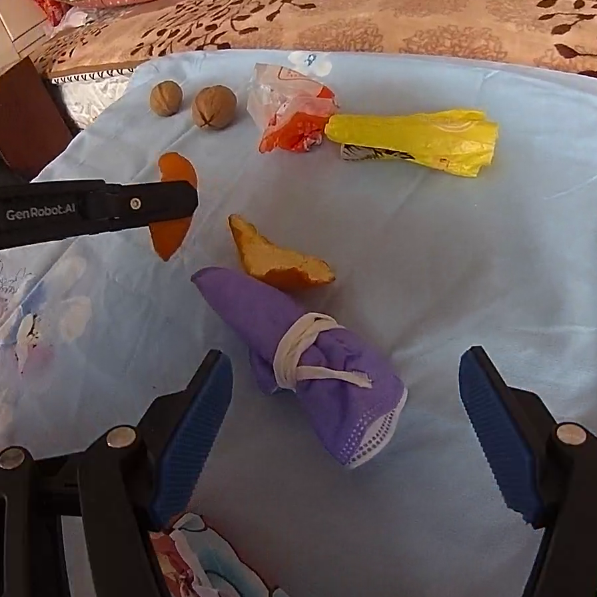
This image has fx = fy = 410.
Input: Any idea how wide the purple face mask is? Say it as you would aloud.
Output: Four centimetres
